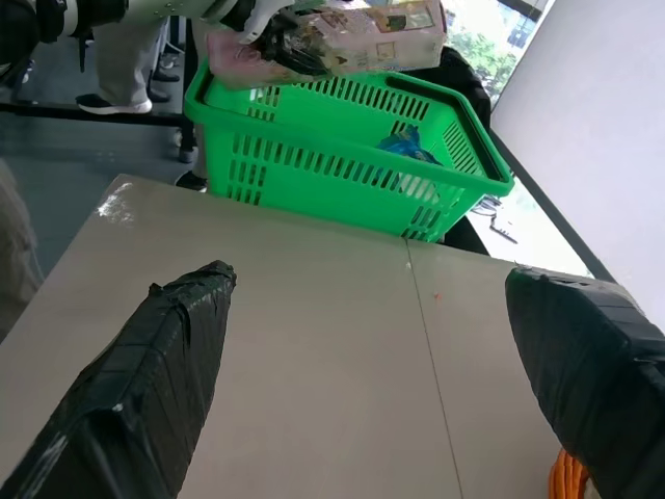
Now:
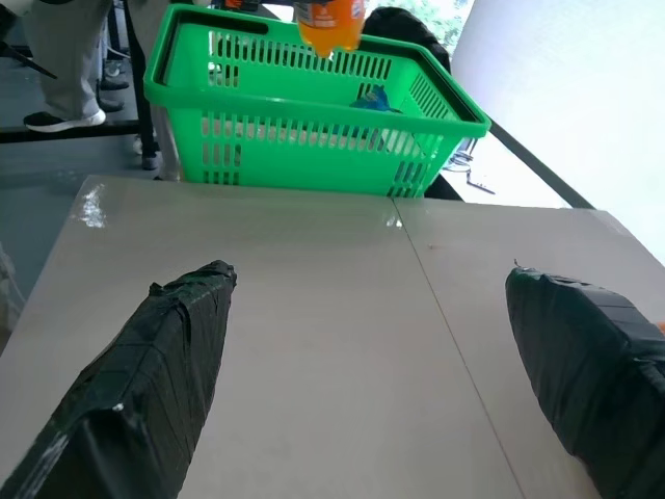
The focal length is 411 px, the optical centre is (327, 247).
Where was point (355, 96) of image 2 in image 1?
[388, 132]
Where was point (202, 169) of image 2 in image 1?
[226, 184]
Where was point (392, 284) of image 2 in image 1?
[388, 327]
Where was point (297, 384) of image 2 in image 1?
[276, 413]
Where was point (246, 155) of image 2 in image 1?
[270, 177]
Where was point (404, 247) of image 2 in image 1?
[407, 292]
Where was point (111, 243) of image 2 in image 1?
[129, 244]
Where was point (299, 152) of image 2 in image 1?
[321, 182]
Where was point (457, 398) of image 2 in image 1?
[429, 455]
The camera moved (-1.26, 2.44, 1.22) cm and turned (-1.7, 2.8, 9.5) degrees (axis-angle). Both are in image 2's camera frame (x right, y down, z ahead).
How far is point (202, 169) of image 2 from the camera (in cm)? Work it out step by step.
Same point in image 1: (226, 184)
Lens distortion: small
With the camera's turn undone = (226, 184) rotated by (1.7, -2.8, -9.5) degrees = (194, 190)
Disparity in y = 190 - 169 = 21 px
Pixels from centre = 190 - 247 = -57 px
Depth = (focal length × move down - pixels from centre × move ahead) / disparity = (411 × 2.44 - (-57) × 1.22) / 21 = (1002.84 - (-69.54)) / 21 = 1072.38 / 21 = 51.1 cm
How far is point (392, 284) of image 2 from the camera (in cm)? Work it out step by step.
Same point in image 1: (388, 327)
Lens distortion: small
With the camera's turn undone = (388, 327) rotated by (1.7, -2.8, -9.5) degrees = (379, 305)
Disparity in y = 305 - 284 = 21 px
Pixels from centre = 305 - 247 = 58 px
Depth = (focal length × move down - pixels from centre × move ahead) / disparity = (411 × 2.44 - 58 × 1.22) / 21 = (1002.84 - 70.76) / 21 = 932.08 / 21 = 44.4 cm
